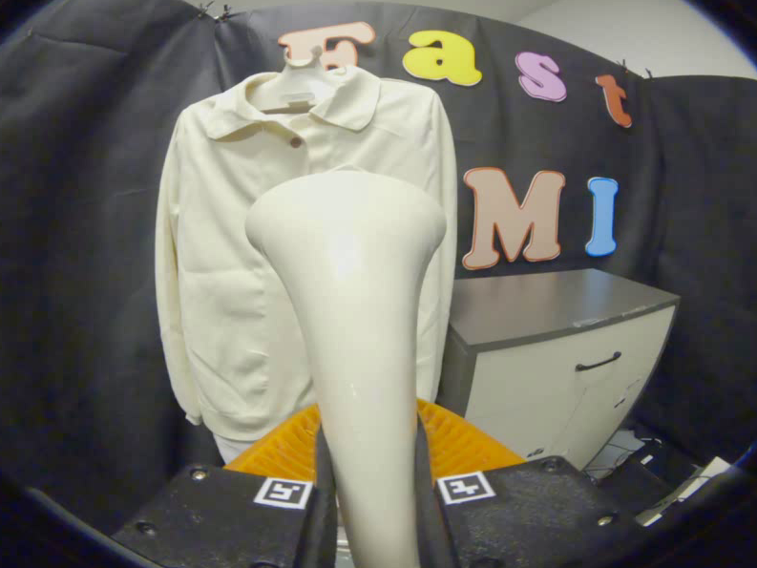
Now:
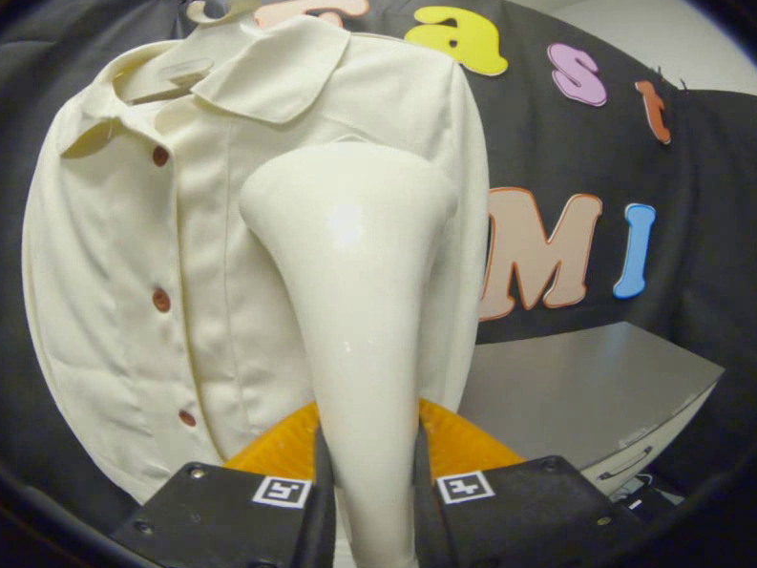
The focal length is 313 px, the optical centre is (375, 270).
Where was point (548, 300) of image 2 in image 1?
[527, 254]
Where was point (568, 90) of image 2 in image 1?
[532, 90]
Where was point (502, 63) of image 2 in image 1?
[477, 75]
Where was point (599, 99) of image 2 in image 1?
[560, 96]
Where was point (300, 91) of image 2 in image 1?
[363, 114]
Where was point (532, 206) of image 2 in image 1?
[504, 181]
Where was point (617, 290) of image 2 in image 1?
[589, 249]
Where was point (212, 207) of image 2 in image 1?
[327, 166]
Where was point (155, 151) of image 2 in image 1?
[292, 139]
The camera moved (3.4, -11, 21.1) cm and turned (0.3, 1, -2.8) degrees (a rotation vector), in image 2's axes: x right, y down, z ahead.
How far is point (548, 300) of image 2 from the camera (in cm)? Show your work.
Same point in image 1: (527, 254)
Lens distortion: too large to triangulate
Estimated depth ≈ 65.6 cm
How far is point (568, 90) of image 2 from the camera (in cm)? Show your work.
Same point in image 1: (532, 90)
Lens distortion: too large to triangulate
Estimated depth ≈ 53.1 cm
